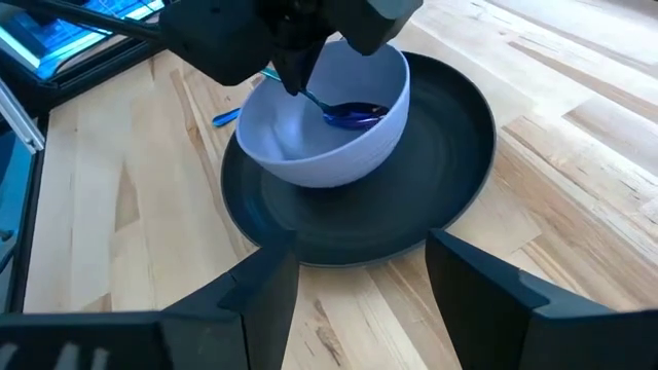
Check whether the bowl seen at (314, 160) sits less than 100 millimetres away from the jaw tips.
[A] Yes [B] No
[B]
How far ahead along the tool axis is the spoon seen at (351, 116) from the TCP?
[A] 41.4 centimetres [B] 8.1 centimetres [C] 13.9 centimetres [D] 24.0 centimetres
[D]
